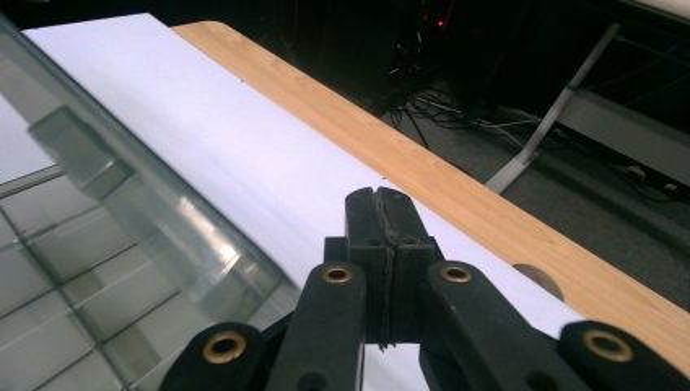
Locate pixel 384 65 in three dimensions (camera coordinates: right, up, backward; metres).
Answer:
(0.166, 0.525, -1.438)

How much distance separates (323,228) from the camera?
0.881 feet

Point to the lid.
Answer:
[122,188]

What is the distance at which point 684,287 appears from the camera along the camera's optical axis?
1.239m

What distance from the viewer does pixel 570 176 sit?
5.174ft

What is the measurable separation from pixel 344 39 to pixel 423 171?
1.198 metres

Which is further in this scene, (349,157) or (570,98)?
(570,98)

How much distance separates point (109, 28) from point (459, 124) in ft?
5.127

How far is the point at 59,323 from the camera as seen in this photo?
0.153 metres

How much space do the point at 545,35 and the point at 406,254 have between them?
1807mm

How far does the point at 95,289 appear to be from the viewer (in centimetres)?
20.5

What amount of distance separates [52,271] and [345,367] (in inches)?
8.37

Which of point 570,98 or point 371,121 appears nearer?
point 371,121

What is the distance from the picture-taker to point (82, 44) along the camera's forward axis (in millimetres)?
385

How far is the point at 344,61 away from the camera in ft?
4.818

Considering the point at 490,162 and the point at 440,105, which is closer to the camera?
the point at 490,162

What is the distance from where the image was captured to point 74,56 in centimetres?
36.8

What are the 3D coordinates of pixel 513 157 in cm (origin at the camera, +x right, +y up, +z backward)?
(77.1, 17.3, -160.7)
